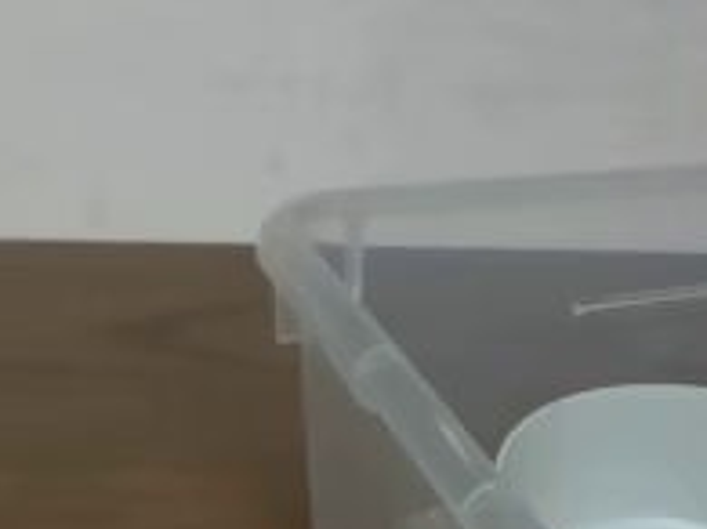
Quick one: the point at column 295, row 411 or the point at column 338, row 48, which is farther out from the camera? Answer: The point at column 338, row 48.
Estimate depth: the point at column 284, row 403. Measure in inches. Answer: Approximately 19 in.
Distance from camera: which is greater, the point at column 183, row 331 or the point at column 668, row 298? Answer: The point at column 183, row 331.
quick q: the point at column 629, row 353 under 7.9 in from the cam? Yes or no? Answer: No.
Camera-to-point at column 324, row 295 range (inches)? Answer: Approximately 11 in.
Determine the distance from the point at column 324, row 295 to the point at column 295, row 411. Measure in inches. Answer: Approximately 8 in.
